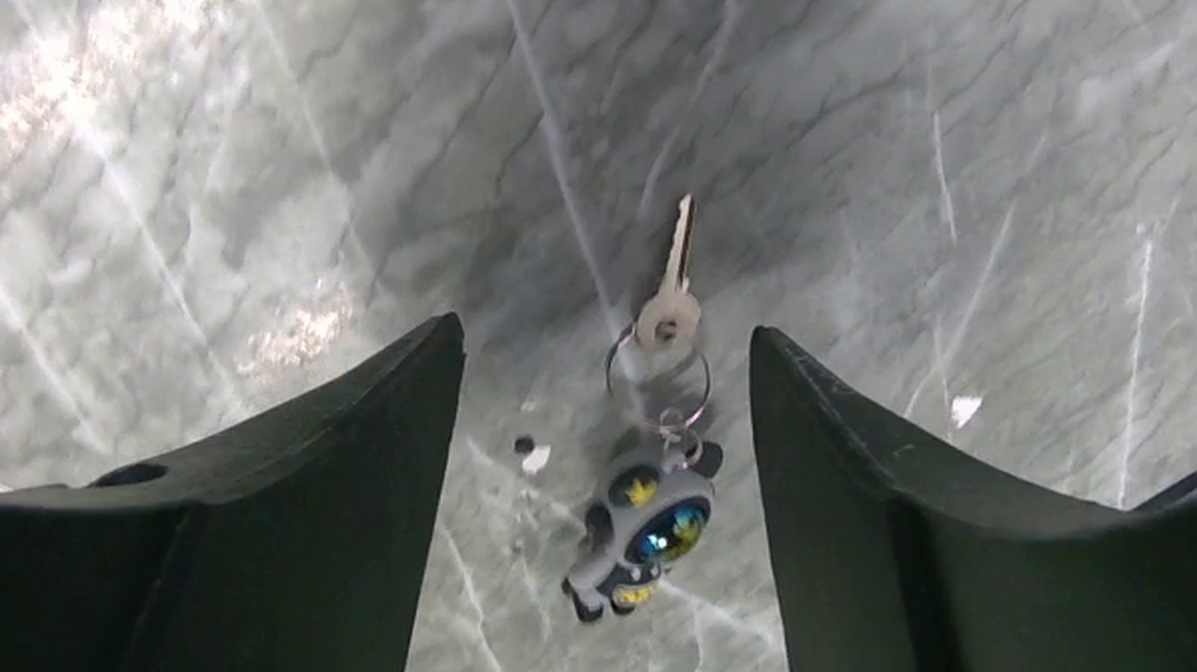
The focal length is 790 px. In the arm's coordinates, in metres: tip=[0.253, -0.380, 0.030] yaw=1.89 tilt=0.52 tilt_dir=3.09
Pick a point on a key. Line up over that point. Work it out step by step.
Key: pixel (669, 317)
Spot straight below the gripper: (594, 302)
Gap right in the image ≈ 0.016 m
Gap up in the image ≈ -0.004 m
Image right, in the arm's axes = (cos(yaw), sin(yaw)) = (cos(1.89), sin(1.89)) = (-0.314, 0.949)
Image up, in the arm's axes = (-sin(yaw), cos(yaw)) = (-0.949, -0.314)
Move = gap right × image right + gap up × image up = 0.016 × (-0.314, 0.949) + (-0.004) × (-0.949, -0.314) = (-0.001, 0.016) m
Target = tip + move = (0.253, -0.380) + (-0.001, 0.016) = (0.252, -0.364) m
Length of the move = √((-0.001)² + 0.016²) = 0.016 m
Already lined up (within 0.02 m)? 0.016 < 0.02, so yes
